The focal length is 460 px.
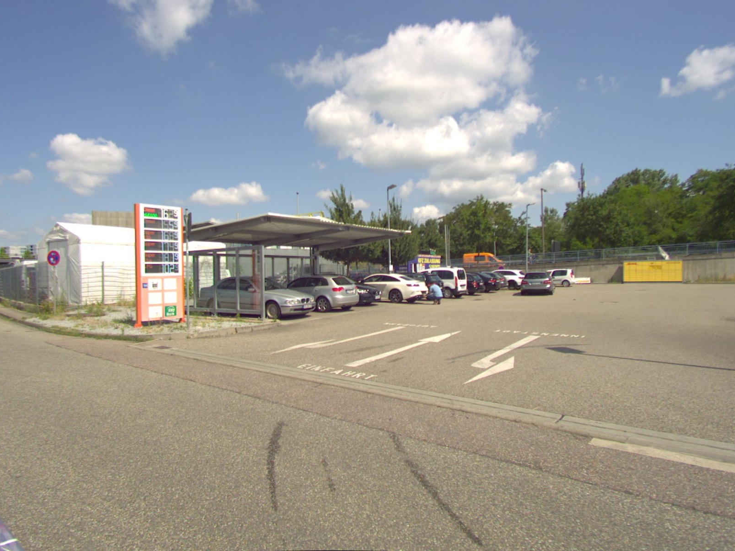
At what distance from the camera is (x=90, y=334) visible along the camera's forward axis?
1247 centimetres

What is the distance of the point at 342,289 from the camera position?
1739 cm

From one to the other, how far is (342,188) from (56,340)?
20.2 metres

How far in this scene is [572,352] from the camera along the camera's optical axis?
8606 millimetres

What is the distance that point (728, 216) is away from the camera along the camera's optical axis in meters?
44.3

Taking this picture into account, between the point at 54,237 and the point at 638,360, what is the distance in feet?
77.4

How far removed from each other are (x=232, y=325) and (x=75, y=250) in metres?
11.4

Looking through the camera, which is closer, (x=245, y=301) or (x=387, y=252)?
(x=245, y=301)

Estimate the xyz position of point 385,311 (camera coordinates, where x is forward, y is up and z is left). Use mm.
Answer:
(18318, -1375, -689)

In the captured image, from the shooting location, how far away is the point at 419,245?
35.2 meters

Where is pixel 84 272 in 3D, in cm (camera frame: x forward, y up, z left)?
(1952, 16, 1257)

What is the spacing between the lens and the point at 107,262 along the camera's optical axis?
20.4 meters

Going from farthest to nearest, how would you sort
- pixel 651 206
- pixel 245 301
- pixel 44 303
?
pixel 651 206, pixel 44 303, pixel 245 301

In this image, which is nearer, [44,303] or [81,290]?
[44,303]

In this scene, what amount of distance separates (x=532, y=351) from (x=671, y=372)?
7.37 feet

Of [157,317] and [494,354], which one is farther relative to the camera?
[157,317]

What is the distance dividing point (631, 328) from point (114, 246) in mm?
20492

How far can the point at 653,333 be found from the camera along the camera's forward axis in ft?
35.4

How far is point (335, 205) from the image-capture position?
30221mm

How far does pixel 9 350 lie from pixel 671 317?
16.9m

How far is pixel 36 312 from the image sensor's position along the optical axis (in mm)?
19353

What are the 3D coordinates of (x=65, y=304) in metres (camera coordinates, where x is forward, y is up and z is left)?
(18.55, -1.20, 12.79)

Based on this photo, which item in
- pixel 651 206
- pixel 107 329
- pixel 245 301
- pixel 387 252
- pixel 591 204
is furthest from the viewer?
pixel 651 206
